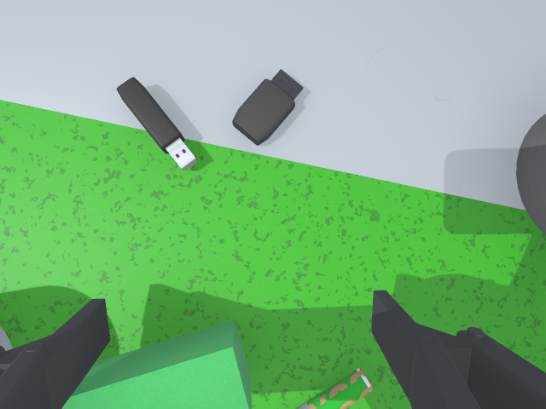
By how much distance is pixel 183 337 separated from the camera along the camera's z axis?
0.156 m

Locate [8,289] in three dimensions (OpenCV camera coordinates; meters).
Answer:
(-0.118, 0.038, 0.158)

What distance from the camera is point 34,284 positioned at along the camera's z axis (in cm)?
15.9

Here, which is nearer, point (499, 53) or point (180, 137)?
point (180, 137)

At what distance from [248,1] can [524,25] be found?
14.8cm

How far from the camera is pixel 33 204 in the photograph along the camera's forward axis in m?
0.162

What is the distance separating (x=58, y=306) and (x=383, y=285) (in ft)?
0.491

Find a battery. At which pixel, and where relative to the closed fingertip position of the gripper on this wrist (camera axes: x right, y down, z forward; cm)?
[341, 393], offset (4.3, 3.8, 1.4)

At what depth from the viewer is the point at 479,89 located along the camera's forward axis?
0.606 ft

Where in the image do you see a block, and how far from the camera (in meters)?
(172,375), 0.120 meters

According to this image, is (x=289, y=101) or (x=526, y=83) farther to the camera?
(x=526, y=83)

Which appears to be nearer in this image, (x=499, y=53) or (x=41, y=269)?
(x=41, y=269)

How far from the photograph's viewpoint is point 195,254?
0.543 feet

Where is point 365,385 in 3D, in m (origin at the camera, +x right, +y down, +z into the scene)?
(0.041, 0.079, 0.155)

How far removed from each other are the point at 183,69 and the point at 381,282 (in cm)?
14.1

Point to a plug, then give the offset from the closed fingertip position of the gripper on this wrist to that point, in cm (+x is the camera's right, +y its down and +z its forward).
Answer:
(156, 122), offset (-3.9, -8.1, 1.5)

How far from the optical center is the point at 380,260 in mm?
172

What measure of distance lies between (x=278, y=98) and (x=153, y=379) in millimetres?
125

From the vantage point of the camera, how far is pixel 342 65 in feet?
0.591

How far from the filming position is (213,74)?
0.175m
